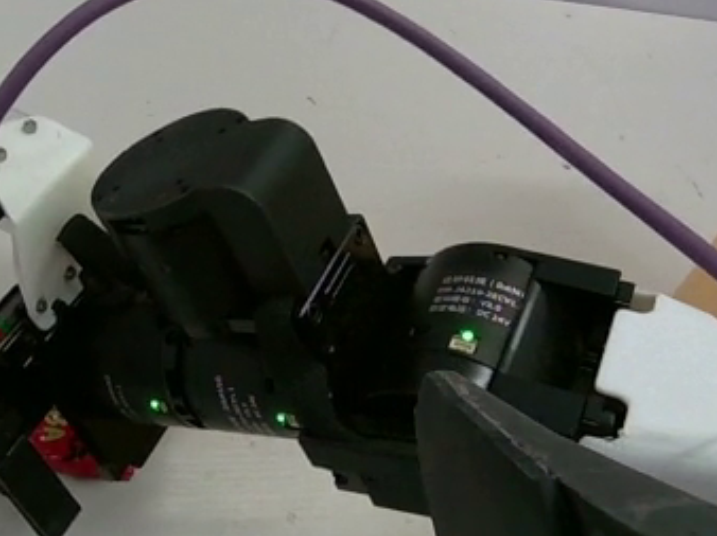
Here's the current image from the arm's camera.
(1) Estimate the camera's range to the surface at <399, 66>.
Solution: 69.8 centimeters
(2) Where along the depth axis is the surface at <461, 409>, counting from the camera?
Solution: 12.6 centimeters
(3) Which object has the greater depth, the surface at <399, 70> or the surface at <225, 390>?
Solution: the surface at <399, 70>
(4) As seen in the photo, which lies farther from the camera: the surface at <575, 7> or the surface at <79, 414>?
Solution: the surface at <575, 7>
